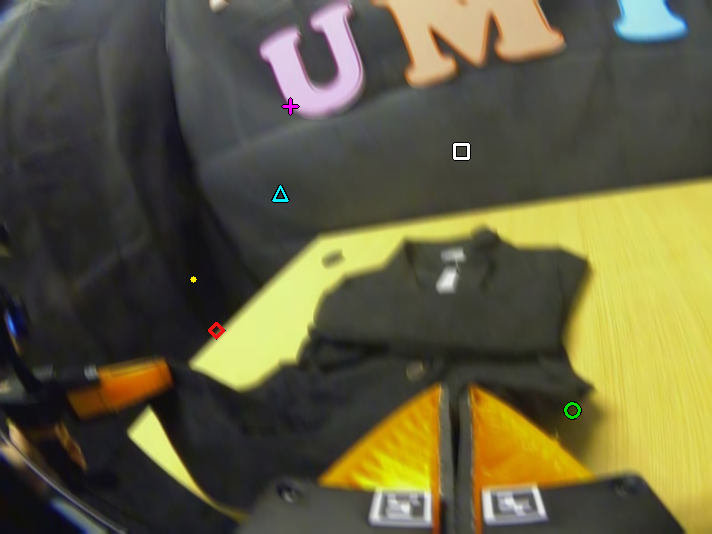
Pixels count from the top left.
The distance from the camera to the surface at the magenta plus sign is 87 cm.
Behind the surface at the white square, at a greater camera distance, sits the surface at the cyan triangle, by 30 cm.
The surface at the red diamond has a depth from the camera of 122 cm.
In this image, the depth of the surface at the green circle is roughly 28 cm.
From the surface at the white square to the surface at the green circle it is 65 cm.
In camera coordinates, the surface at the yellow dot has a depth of 117 cm.
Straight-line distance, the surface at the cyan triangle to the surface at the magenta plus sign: 29 cm.
